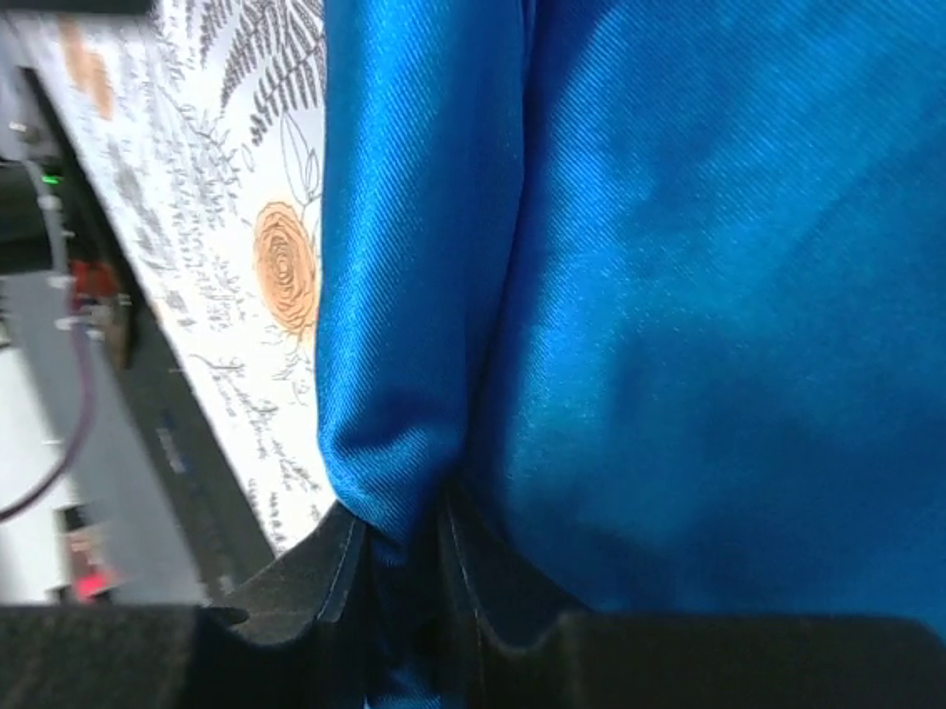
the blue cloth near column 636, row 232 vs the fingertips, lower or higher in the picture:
higher
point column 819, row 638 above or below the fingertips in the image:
below
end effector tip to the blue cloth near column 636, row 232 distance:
0.077 m
